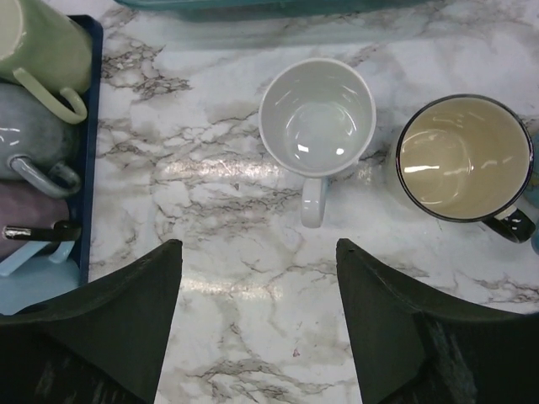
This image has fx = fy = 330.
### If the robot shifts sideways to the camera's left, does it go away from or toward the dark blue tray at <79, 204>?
Toward.

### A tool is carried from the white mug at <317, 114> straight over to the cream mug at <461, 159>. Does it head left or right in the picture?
Right.

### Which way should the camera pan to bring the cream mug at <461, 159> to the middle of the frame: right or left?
Right.

